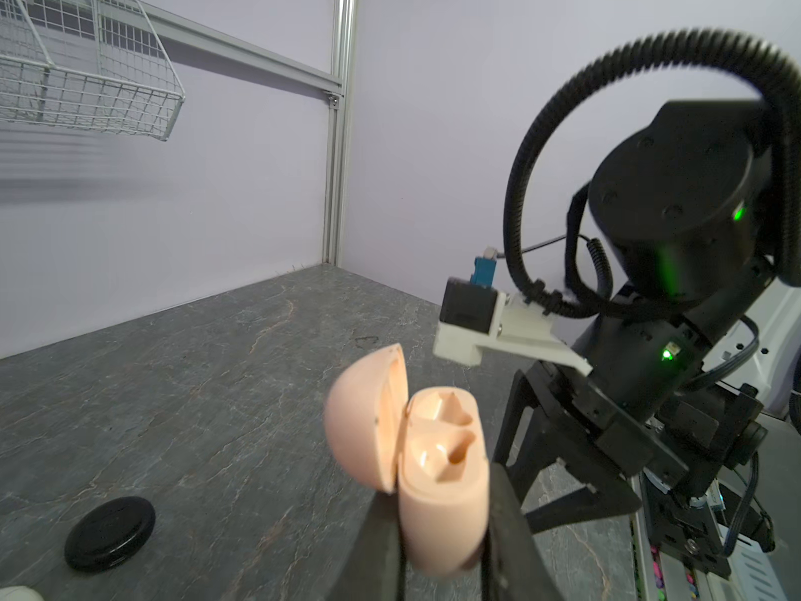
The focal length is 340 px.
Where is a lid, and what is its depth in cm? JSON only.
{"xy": [367, 397], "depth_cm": 7.7}
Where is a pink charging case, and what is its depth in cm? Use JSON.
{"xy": [411, 447], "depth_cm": 7.6}
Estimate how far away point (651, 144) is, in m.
0.149
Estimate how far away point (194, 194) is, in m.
0.572
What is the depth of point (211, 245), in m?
0.621
